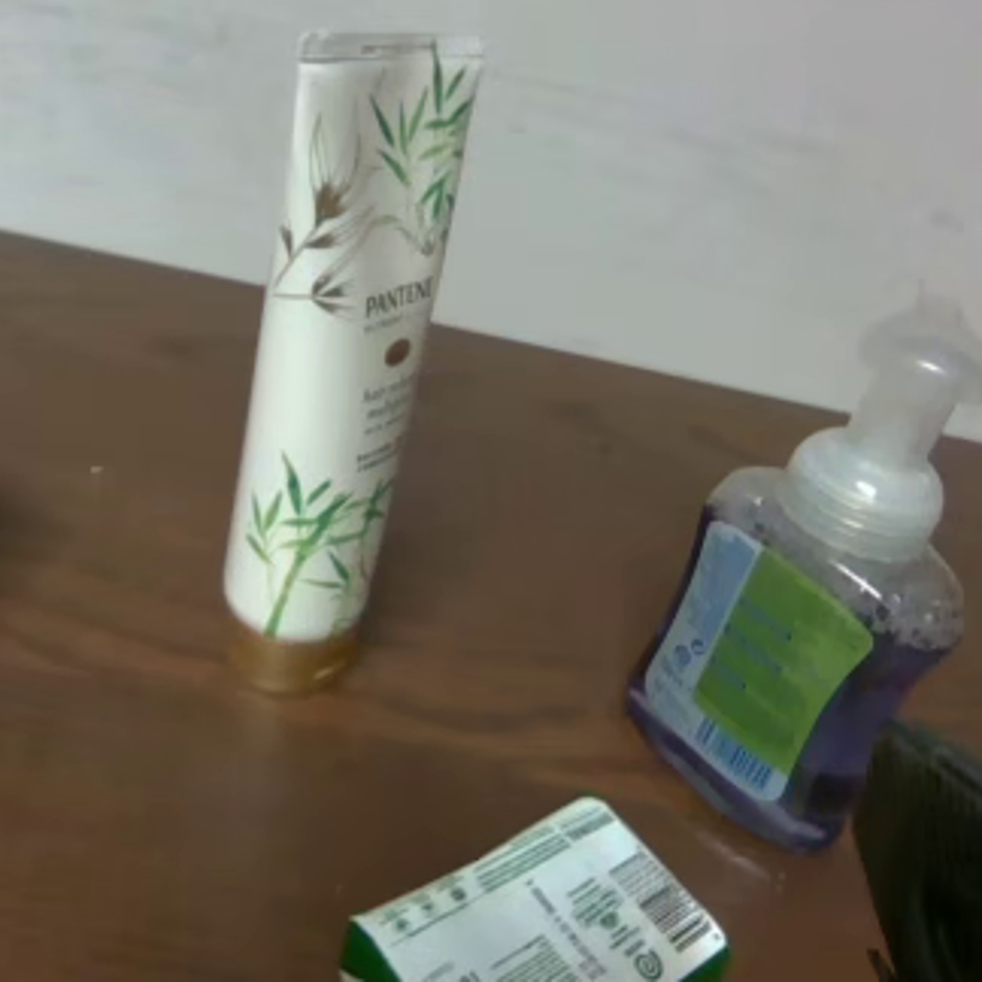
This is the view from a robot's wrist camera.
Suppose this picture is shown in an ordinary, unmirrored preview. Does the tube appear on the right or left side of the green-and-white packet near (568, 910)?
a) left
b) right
a)
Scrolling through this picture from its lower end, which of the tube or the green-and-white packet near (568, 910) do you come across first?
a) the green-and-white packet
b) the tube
a)
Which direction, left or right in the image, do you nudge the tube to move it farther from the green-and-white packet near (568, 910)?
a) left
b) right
a)
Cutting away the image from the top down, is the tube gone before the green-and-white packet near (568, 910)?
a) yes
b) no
a)
